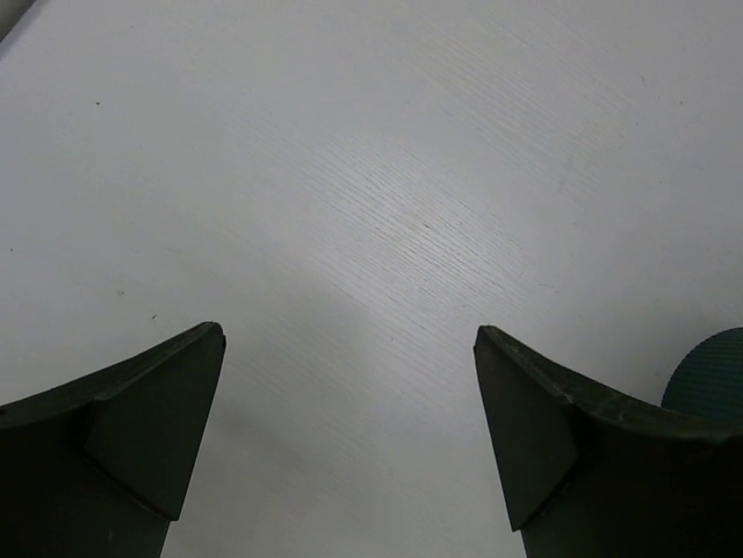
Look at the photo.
how far the bin at (715, 373) from gripper fingers
Report lengths in m. Leave out the unit.
Answer:
0.295
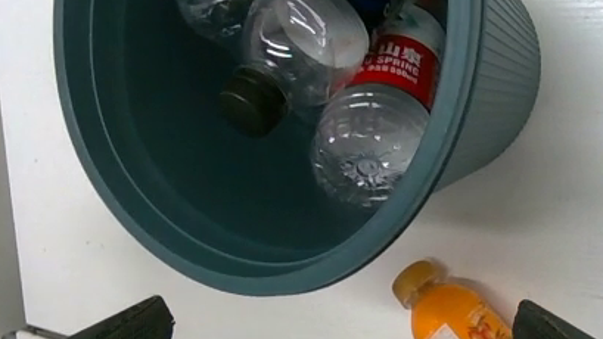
how far the orange bottle at (460, 335) from gripper fingers
Report lengths in m. Leave out the unit.
Answer:
0.287
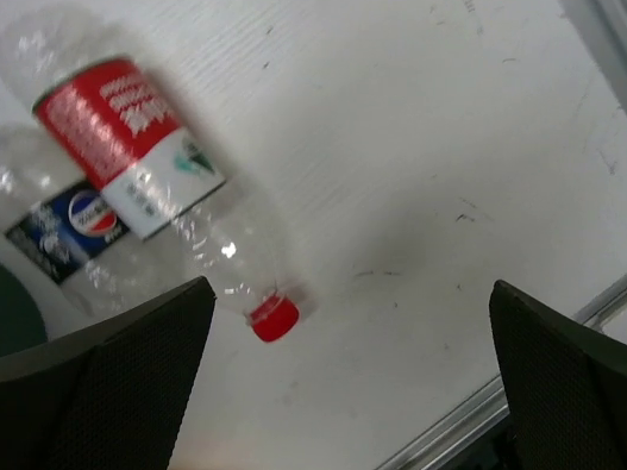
how far the dark-labelled bottle at (71, 224) from gripper fingers
Report lengths in m. Leave out the unit.
Answer:
0.203
